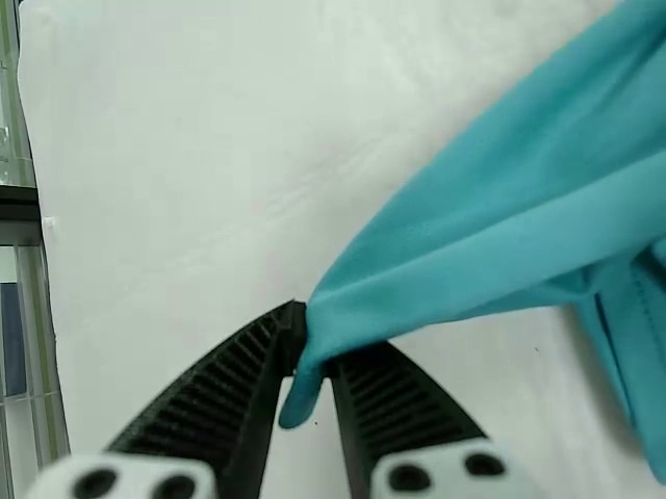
Q1. what is distance of the point at (256, 189) to the camera
[centimeters]
A1. Roughly 25.6 centimetres

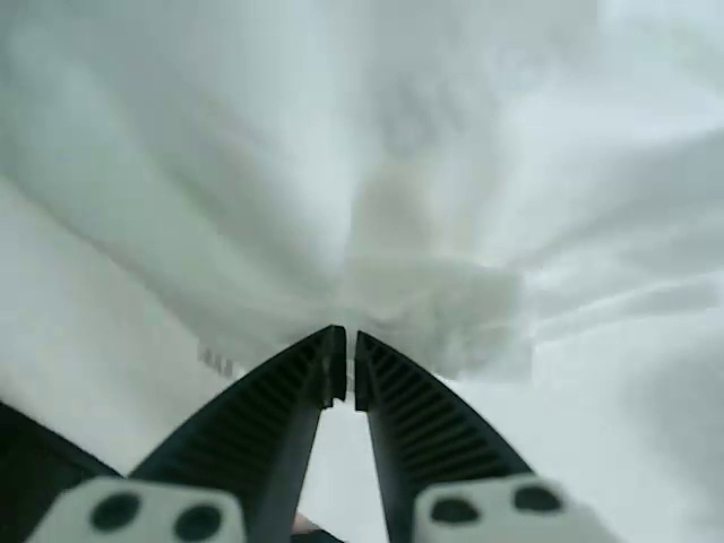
Q2. what is distance of the point at (451, 444) to the camera
[centimeters]
A2. Roughly 9.2 centimetres

